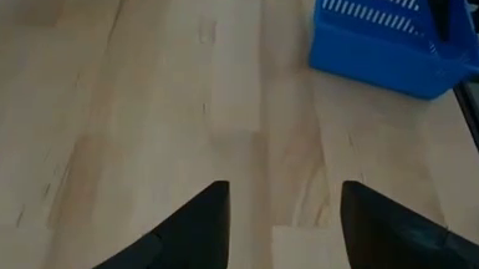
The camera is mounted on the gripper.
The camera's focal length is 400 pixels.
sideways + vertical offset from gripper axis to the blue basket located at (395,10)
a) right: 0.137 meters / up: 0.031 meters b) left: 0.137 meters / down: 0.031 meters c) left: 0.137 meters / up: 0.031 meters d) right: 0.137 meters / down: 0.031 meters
a) right: 0.137 meters / up: 0.031 meters
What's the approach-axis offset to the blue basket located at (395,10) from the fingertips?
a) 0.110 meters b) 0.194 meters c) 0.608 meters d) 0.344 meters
d) 0.344 meters
